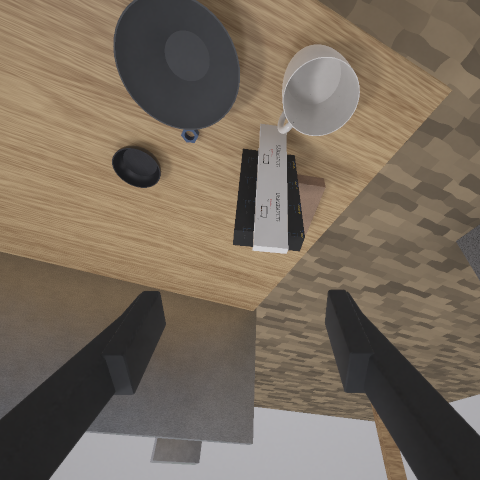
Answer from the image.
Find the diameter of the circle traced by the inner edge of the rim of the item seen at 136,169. 8.0 cm
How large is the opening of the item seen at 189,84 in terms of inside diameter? 15.5 cm
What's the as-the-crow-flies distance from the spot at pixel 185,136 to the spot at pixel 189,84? 8.5 cm
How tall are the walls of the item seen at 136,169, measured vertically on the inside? 2.3 cm
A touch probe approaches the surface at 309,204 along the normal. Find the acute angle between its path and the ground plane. 90 degrees
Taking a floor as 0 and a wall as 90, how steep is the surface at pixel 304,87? 0 degrees
